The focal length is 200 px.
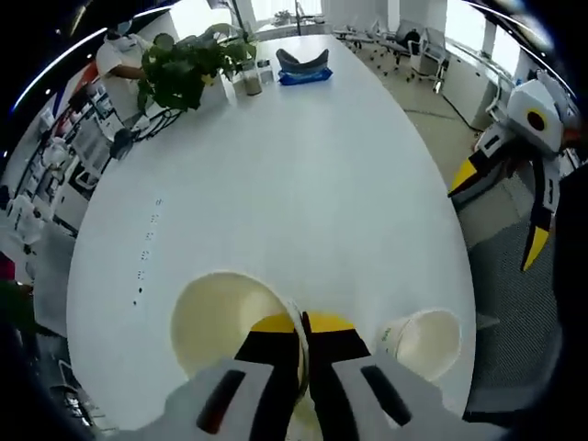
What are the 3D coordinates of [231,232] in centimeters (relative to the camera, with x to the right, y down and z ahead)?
(-11.0, 2.2, 30.4)

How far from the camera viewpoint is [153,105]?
73.9 cm

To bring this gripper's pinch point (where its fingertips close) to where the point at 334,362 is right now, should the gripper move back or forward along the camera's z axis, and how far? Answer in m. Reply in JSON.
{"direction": "back", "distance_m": 0.070}

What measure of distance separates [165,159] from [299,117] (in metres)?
0.383

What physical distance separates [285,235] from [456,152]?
190.7 centimetres

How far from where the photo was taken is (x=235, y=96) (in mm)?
543

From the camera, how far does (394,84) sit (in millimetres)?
1901

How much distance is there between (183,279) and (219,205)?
14.8 cm

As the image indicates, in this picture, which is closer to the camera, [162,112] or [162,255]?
[162,255]

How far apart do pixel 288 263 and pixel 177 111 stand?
0.746m

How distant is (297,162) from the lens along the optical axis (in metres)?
0.356

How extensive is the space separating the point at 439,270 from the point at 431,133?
1.837 meters

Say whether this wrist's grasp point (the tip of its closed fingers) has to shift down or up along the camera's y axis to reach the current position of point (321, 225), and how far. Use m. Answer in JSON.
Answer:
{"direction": "up", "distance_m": 0.042}

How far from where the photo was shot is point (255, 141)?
0.400 metres

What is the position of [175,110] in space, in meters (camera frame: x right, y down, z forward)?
(-0.506, -0.447, 0.585)

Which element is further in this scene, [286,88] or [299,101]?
[286,88]

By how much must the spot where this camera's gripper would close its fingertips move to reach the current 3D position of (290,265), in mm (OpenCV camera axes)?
(-9, 14, 146)

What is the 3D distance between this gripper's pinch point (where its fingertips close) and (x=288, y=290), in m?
0.138

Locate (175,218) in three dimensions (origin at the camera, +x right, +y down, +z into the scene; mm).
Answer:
(-247, -3, 334)

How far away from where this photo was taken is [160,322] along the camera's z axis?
240 millimetres

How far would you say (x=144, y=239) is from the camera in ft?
1.053

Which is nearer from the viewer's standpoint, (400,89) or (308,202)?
(308,202)

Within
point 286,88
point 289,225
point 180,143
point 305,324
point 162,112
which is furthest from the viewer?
point 162,112

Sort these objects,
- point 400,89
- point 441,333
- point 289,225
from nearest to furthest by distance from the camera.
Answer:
point 441,333 → point 289,225 → point 400,89

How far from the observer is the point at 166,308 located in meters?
0.252

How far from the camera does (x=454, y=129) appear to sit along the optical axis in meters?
1.448

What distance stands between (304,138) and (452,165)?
1577mm
